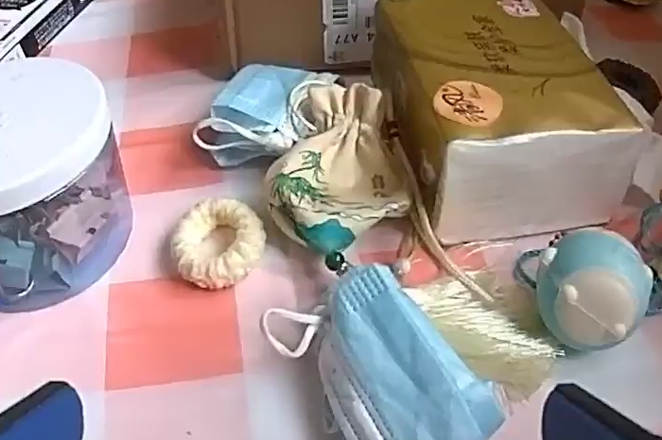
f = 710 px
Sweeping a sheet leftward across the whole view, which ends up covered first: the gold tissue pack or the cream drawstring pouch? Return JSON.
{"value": "the gold tissue pack"}
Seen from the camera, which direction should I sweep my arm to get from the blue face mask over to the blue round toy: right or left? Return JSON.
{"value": "right"}
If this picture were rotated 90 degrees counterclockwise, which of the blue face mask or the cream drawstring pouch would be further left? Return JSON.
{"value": "the cream drawstring pouch"}
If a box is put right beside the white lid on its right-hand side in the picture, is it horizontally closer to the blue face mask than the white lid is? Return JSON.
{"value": "yes"}
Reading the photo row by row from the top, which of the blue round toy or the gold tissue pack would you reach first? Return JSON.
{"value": "the gold tissue pack"}
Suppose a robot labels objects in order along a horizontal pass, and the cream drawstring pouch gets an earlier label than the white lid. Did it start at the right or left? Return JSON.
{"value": "right"}
